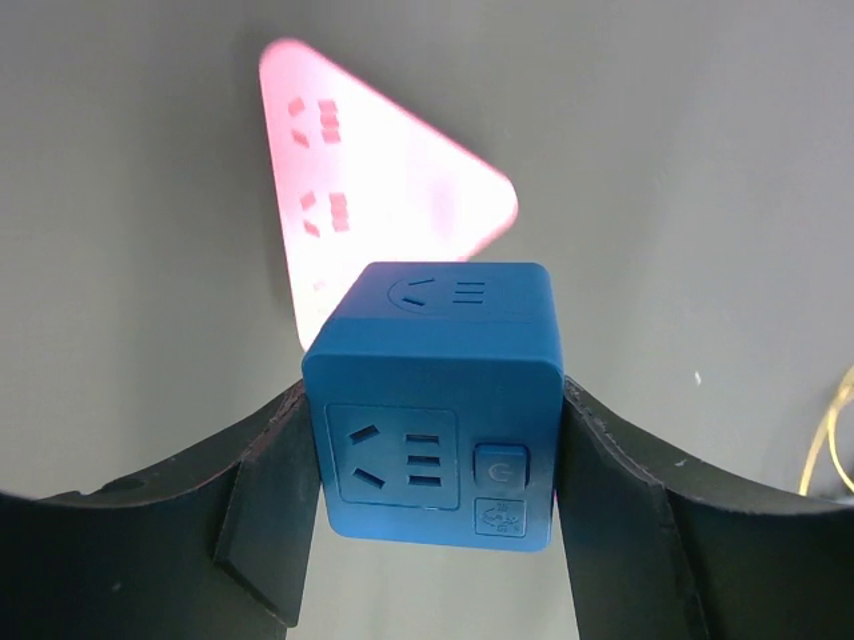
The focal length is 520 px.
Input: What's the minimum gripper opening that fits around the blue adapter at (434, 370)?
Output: 58 millimetres wide.
